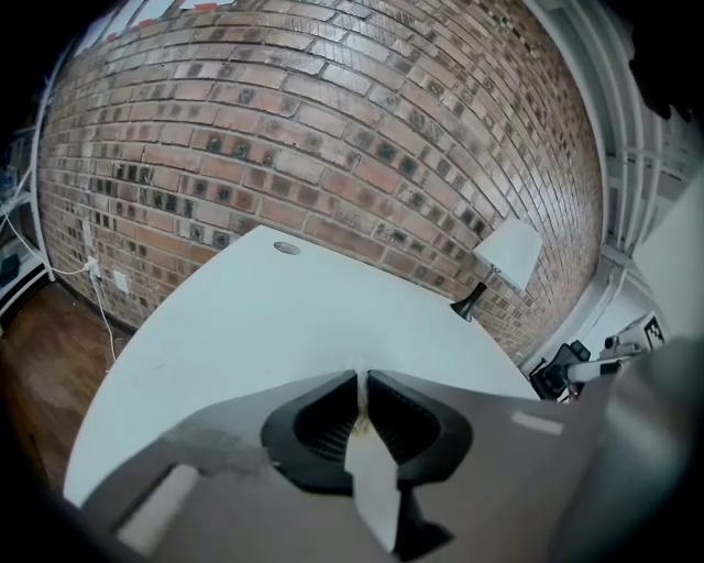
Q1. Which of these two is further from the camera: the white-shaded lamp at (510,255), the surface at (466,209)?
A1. the surface at (466,209)

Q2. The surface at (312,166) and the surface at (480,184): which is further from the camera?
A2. the surface at (480,184)

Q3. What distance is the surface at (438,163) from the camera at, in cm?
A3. 36.4 cm

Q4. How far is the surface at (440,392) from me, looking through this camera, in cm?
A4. 6.8 cm

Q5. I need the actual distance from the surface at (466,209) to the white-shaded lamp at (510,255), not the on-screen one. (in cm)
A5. 19.8 cm

